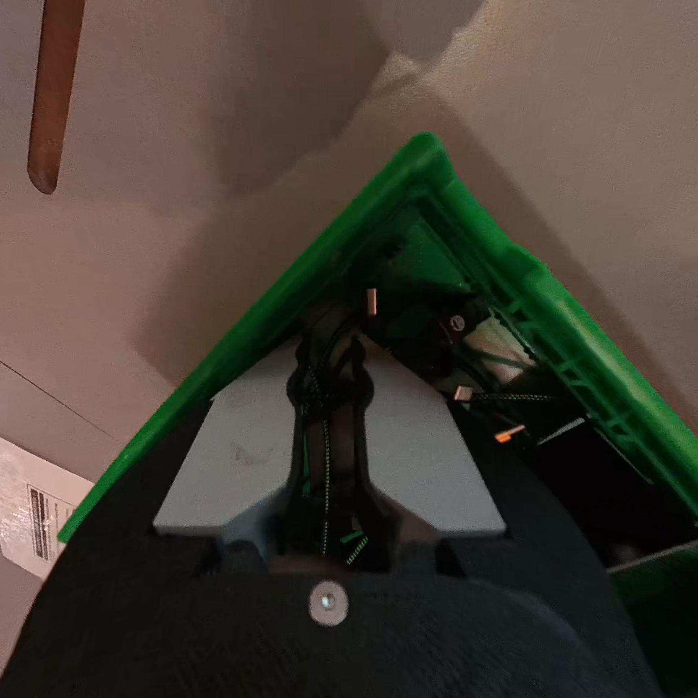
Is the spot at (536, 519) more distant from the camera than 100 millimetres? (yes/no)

No

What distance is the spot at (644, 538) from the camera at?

11.8 centimetres or so.

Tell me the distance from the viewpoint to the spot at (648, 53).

13.3 centimetres or so.

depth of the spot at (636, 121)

Close to 14.0 centimetres.

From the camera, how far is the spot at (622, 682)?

4.5 centimetres from the camera.

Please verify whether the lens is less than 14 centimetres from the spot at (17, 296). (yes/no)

No

